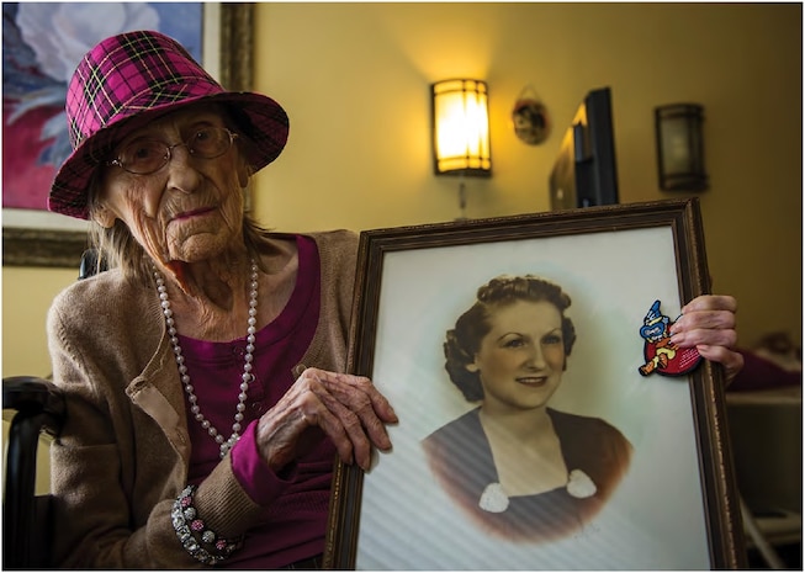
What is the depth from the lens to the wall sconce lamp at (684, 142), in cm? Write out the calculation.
Opposite edges: (678, 103), (683, 191)
True size parallel to the image plane: about 36.7 cm
Size in the image = sqrt((683 - 678)^2 + (191 - 103)^2) = 88 px
Focal length: about 860 px
Distance = focal length * true size / size in the image = 860 * 36.7 / 88 = 358.7 cm
